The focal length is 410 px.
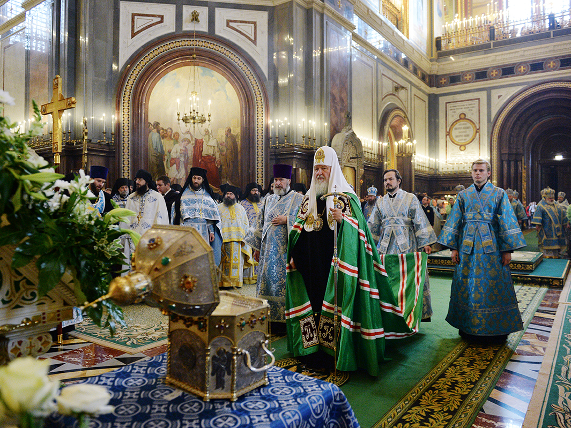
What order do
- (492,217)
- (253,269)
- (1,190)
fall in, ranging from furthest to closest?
1. (253,269)
2. (492,217)
3. (1,190)

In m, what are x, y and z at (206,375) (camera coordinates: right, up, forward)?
(-0.23, -0.46, 1.19)

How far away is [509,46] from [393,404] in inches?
782

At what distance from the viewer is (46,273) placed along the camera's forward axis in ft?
3.71

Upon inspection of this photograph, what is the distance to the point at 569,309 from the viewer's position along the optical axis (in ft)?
18.7

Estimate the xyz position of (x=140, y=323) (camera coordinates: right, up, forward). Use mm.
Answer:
(-1790, -1350, 5117)

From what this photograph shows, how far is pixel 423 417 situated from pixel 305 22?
10.6 meters

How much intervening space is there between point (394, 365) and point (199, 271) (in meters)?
3.00

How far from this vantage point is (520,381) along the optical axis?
3268 millimetres

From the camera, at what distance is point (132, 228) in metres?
6.20

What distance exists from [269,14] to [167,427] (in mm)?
11635

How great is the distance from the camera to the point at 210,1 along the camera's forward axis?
35.1ft

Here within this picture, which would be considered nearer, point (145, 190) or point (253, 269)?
point (145, 190)

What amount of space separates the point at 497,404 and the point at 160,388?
2.62 m

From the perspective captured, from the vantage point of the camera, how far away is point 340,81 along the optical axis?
475 inches

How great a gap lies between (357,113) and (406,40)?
5.85m

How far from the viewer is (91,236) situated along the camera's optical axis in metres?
1.32

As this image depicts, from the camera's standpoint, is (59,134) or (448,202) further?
(448,202)

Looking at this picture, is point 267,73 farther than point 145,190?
Yes

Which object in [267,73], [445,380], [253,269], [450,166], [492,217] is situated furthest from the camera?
[450,166]

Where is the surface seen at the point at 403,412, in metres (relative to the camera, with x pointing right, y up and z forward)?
(0.79, -1.33, 2.73)

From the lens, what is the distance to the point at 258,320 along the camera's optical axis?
1306 mm

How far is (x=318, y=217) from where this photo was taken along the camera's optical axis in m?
3.69
